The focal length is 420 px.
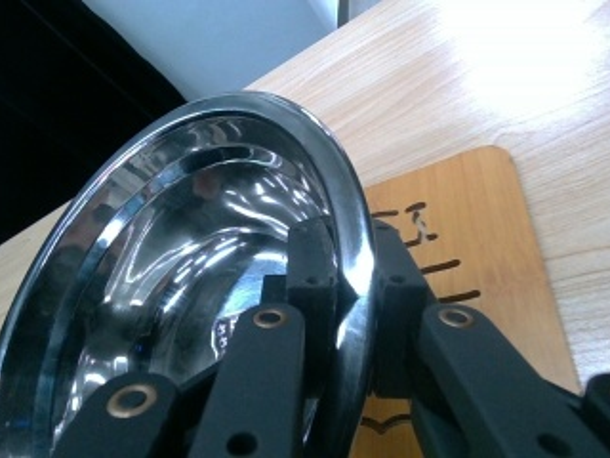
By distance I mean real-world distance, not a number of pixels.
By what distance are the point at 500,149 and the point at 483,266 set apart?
0.191ft

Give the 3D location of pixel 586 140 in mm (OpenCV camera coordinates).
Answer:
(111, -35, 162)

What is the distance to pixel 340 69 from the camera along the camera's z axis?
31.4cm

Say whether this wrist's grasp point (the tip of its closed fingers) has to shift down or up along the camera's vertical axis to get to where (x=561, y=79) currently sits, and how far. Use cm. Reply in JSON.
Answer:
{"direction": "up", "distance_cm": 7.4}

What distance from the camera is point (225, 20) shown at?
1588 mm

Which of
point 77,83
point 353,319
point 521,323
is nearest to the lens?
point 353,319

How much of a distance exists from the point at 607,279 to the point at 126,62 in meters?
1.734

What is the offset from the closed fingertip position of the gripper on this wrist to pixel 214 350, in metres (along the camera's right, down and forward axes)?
(-0.044, 0.042, 0.052)

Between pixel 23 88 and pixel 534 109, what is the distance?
152.3 centimetres

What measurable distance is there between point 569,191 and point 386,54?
177mm

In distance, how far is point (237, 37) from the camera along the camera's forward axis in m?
1.642

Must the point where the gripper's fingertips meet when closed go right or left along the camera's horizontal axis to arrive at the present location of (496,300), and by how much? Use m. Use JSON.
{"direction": "right", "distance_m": 0.059}

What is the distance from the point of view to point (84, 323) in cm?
16.7

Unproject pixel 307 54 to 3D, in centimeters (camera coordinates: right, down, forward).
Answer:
(0.2, -15.5, 36.8)

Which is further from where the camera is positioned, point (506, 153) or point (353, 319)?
point (506, 153)

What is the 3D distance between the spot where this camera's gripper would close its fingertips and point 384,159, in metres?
0.126

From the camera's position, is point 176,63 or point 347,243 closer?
point 347,243

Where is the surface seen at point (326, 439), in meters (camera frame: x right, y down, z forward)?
(0.004, 0.034, 0.067)

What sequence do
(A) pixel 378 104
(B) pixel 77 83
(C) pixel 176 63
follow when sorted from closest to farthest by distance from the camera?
(A) pixel 378 104 → (B) pixel 77 83 → (C) pixel 176 63

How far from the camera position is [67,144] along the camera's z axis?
4.573ft

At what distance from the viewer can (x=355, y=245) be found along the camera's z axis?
3.16 inches

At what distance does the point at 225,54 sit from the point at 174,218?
1705 mm

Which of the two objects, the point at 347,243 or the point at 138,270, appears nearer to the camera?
the point at 347,243

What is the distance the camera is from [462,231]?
0.168m

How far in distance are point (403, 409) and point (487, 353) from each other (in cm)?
9.3

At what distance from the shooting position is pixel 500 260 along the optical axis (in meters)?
0.152

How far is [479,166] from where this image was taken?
182 millimetres
